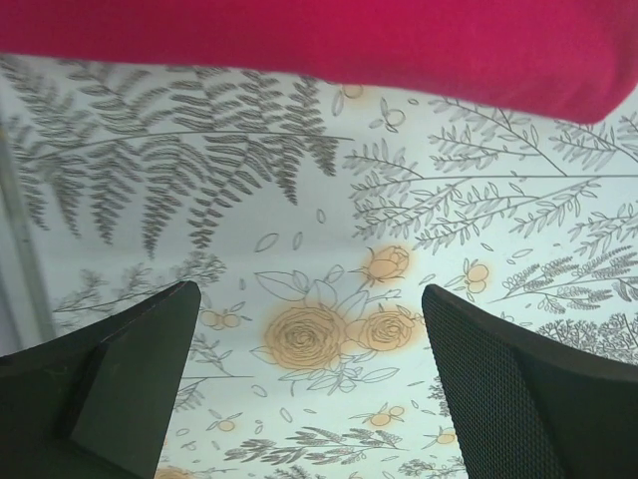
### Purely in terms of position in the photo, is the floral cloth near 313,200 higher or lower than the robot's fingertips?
The floral cloth near 313,200 is higher in the photo.

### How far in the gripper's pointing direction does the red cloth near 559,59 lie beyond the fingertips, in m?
0.055 metres ahead.

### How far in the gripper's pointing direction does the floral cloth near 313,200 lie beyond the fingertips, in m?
0.036 metres ahead.

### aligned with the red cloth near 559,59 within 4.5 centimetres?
No

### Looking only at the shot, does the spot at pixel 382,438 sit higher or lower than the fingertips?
In the shot, the spot at pixel 382,438 appears lower than the fingertips.

